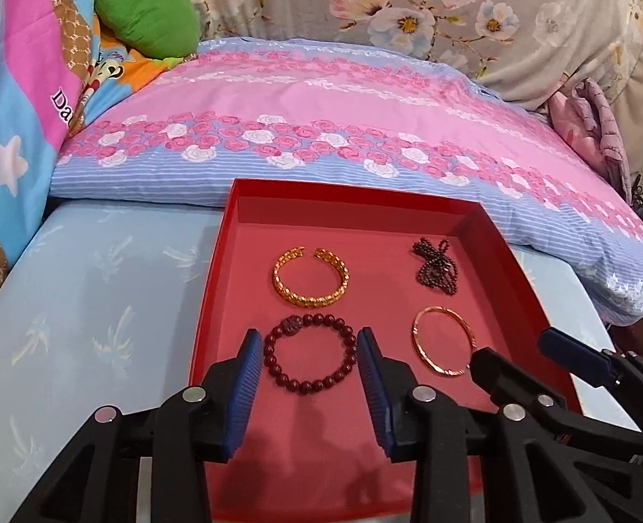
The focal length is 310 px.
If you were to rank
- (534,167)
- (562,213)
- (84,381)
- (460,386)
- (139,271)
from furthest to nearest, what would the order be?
(534,167) → (562,213) → (139,271) → (460,386) → (84,381)

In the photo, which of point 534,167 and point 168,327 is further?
point 534,167

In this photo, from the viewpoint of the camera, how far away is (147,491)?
12.0 centimetres

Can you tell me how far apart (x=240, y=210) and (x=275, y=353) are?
0.442ft

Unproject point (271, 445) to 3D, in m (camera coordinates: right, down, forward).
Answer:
(-0.028, 0.108, 0.156)

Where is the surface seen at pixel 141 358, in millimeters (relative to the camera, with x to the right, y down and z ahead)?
(-123, 68, 178)

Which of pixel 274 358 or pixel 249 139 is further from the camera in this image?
pixel 249 139

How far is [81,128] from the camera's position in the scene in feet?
1.008

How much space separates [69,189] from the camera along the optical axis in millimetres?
252

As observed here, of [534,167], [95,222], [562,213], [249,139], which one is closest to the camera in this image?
[95,222]

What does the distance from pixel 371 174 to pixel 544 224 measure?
0.764 ft

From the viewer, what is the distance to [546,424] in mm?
73

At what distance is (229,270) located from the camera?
24.0cm

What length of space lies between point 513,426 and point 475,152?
1.521 feet

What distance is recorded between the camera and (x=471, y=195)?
0.302 meters

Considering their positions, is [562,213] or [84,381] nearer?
[84,381]

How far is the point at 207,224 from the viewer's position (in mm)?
276

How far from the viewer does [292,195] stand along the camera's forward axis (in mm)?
262

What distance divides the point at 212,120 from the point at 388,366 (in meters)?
0.368

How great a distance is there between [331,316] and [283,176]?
0.141 metres

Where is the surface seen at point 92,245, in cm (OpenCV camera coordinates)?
(-21.7, -1.4, 23.4)

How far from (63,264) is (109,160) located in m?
0.129

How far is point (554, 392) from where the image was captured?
0.085 meters
